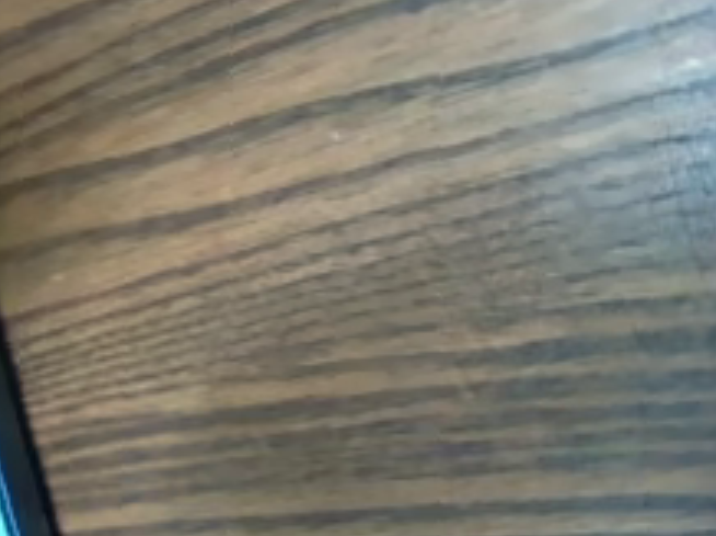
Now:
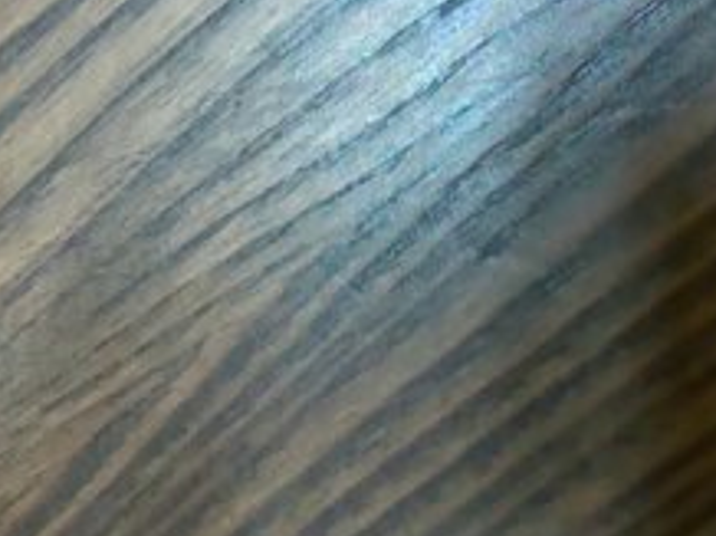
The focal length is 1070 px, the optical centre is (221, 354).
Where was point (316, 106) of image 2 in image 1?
out of view
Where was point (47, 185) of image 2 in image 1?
out of view
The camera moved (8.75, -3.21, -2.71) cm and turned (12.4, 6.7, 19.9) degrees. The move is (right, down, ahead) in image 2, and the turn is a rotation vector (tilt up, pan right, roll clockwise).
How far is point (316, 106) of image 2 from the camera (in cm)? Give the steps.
Match in image 1: out of view, so can't triangulate
Estimated depth ≈ 10.8 cm
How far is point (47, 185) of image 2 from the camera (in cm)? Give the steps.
Match in image 1: out of view, so can't triangulate
Estimated depth ≈ 12.1 cm
